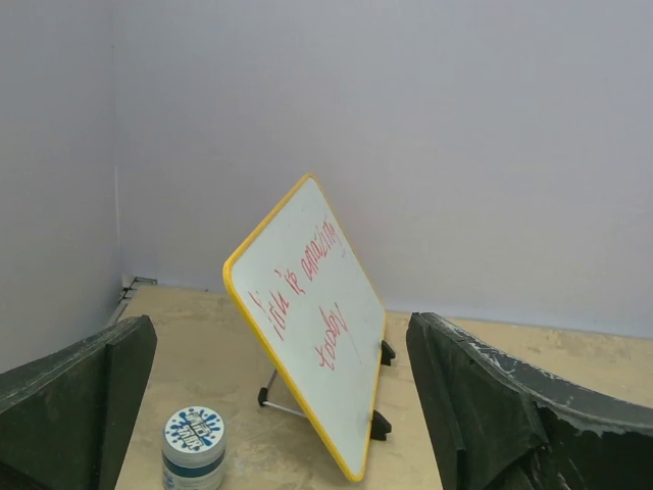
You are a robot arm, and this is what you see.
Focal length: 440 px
Distance of the yellow-framed whiteboard from the lens (cm)? Approximately 50.2 cm
how wide would u say the blue label is
Use cm. Approximately 4.8 cm
